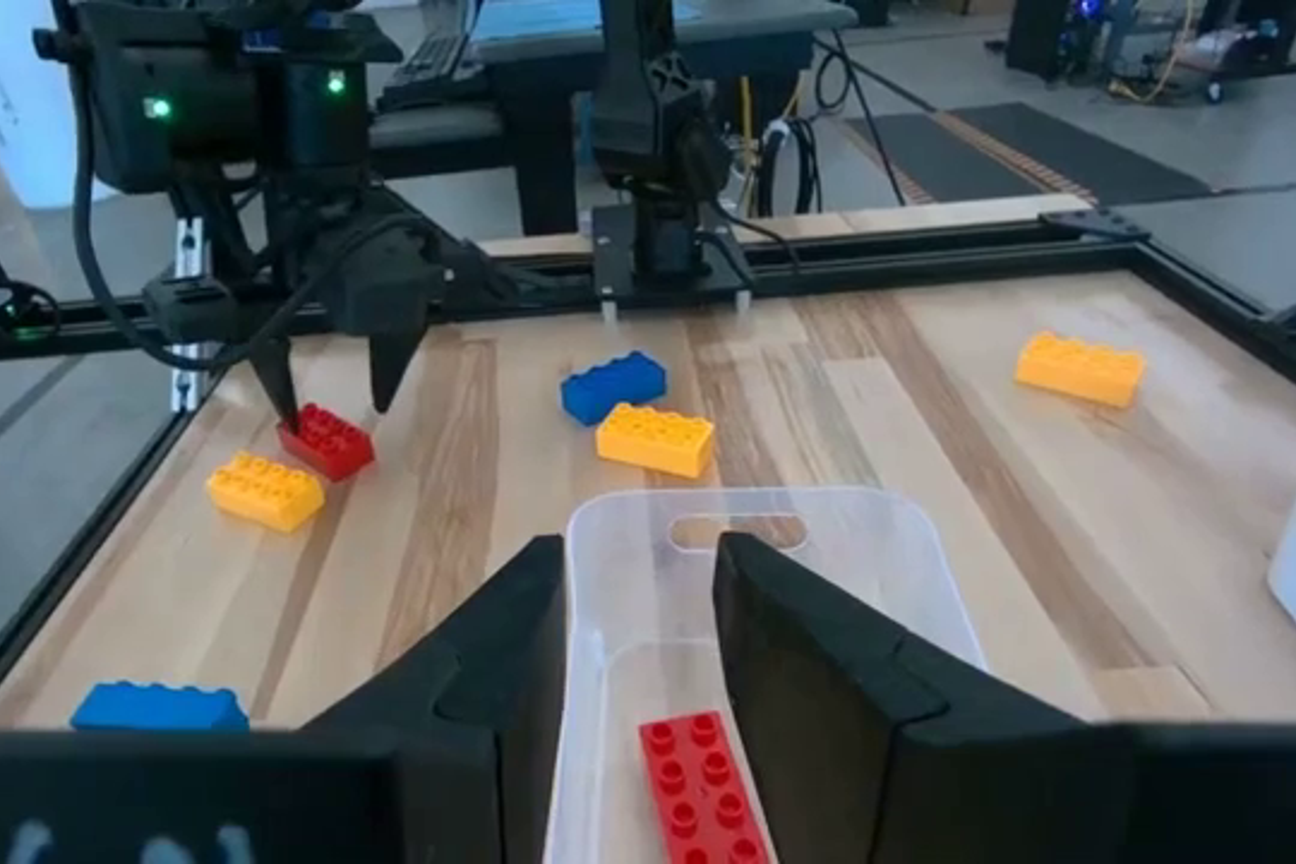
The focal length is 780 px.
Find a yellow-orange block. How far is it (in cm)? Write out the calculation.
Location: (656, 440)
Endpoints: (599, 428), (710, 450)
Size in pixels = √((710 − 599)² + (450 − 428)²) = 113 px
Physical size ≈ 6.7 cm
Distance = focal length × physical size ÷ size in pixels = 780 × 6.7 ÷ 113 = 46.2 cm
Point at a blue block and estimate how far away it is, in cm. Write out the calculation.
Location: (630, 380)
Endpoints: (564, 408), (661, 366)
Size in pixels = √((661 − 564)² + (408 − 366)²) = 106 px
Physical size ≈ 7.1 cm
Distance = focal length × physical size ÷ size in pixels = 780 × 7.1 ÷ 106 = 52.2 cm
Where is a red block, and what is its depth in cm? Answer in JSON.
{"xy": [709, 826], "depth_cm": 26.5}
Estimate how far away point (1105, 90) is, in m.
4.380
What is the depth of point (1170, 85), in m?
4.202
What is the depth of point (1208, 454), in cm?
42.8
